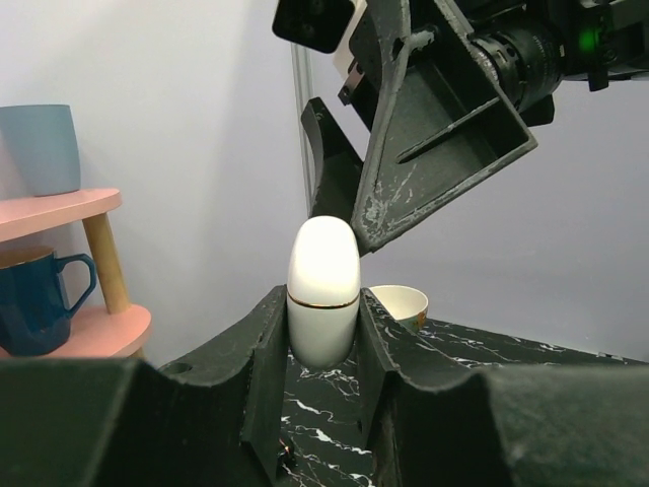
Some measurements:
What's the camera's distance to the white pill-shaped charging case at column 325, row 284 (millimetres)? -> 112 mm.
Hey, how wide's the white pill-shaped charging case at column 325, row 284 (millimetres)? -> 21 mm, roughly.
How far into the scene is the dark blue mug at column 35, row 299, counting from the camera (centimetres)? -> 42.0 cm, roughly.
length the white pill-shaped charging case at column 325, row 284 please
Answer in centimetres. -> 4.9 cm, roughly.
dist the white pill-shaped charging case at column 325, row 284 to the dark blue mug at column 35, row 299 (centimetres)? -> Estimated: 44.0 cm.
